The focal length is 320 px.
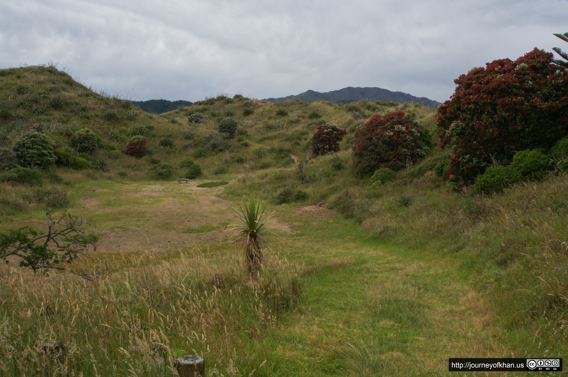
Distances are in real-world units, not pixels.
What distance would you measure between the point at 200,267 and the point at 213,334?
7.85ft

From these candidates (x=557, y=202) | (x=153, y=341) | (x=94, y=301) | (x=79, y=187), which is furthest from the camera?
(x=79, y=187)

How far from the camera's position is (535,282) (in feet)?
14.0

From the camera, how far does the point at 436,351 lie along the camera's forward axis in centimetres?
349

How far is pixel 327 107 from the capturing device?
4872 centimetres

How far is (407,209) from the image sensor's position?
36.8 ft

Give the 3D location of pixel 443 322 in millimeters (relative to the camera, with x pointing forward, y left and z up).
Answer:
(4285, -2144, -1804)

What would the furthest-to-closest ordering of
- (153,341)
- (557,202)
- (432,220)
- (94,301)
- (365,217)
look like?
(365,217)
(432,220)
(557,202)
(94,301)
(153,341)

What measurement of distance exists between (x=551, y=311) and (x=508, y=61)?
11.3m

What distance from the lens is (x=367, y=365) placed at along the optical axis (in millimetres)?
3182

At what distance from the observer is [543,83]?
9.93 meters

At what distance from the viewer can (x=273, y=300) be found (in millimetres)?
4848

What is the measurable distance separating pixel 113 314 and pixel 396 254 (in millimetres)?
6766

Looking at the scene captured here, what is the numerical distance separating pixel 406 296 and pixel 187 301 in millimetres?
3277

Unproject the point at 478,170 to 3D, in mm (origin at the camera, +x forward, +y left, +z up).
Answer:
(10781, -6579, 606)

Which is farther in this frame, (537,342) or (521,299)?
(521,299)

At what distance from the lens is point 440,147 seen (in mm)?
14422

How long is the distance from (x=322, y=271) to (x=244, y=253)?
1755 mm

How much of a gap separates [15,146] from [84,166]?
4996 mm

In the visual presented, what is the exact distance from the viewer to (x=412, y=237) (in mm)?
8844

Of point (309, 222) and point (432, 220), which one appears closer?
point (432, 220)

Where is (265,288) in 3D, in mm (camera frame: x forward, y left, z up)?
(5004, 292, -1577)
